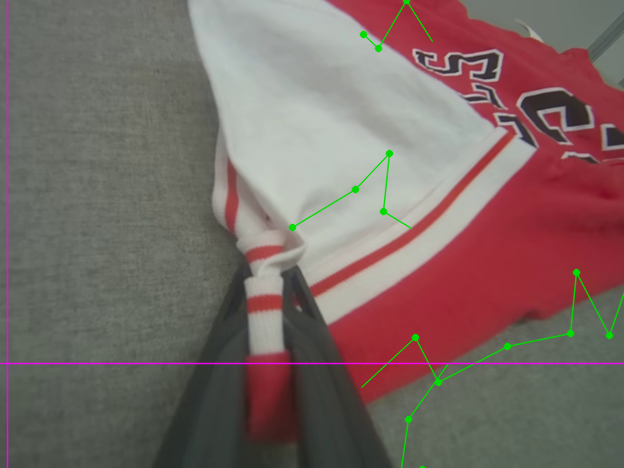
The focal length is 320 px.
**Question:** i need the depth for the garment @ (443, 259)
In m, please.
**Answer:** Around 0.116 meters

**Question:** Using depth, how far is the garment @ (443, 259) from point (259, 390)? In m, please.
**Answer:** Around 0.079 meters

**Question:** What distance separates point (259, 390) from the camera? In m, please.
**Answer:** Around 0.067 meters

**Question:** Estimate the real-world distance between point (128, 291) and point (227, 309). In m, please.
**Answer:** Around 0.028 meters

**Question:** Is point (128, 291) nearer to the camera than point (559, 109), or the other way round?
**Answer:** Point (128, 291)

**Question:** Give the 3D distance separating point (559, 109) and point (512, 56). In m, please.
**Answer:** Around 0.045 meters

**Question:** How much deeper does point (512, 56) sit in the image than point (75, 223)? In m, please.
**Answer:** Around 0.138 meters

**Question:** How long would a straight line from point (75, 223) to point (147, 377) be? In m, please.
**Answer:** Around 0.046 meters

